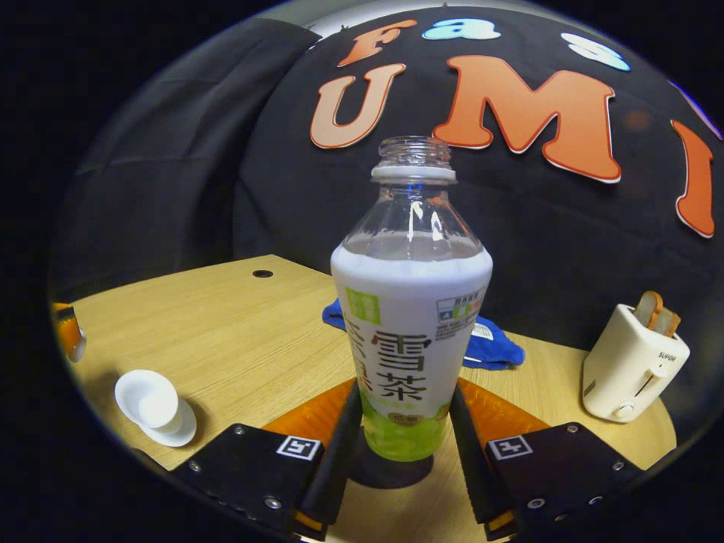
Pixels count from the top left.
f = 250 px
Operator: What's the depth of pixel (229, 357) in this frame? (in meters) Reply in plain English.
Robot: From the lens, pixel (229, 357) is about 0.264 m away.
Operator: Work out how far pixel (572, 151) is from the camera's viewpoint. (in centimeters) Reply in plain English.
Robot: From the lens, pixel (572, 151) is about 22.9 cm away.
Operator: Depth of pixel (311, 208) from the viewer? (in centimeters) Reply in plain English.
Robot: From where the picture was taken, pixel (311, 208) is about 58.3 cm away.
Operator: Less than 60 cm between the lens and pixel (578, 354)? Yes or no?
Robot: Yes.
